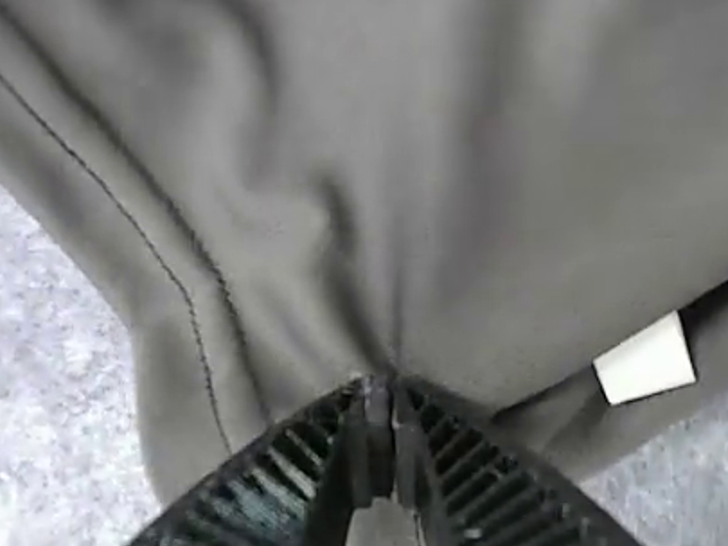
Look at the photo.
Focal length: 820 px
Edge to edge, the small white label at pixel column 646, row 360 spans one centimetre.
